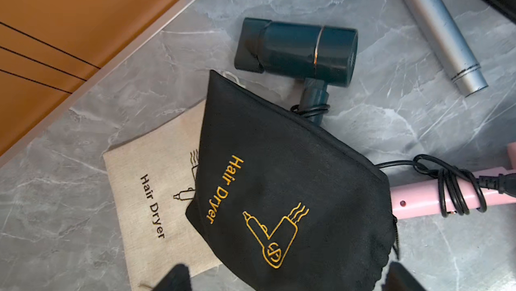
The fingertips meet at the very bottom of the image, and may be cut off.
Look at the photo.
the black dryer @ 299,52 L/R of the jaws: right
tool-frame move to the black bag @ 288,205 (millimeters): 1 left, 112 down and 156 forward
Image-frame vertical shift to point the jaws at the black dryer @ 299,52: up
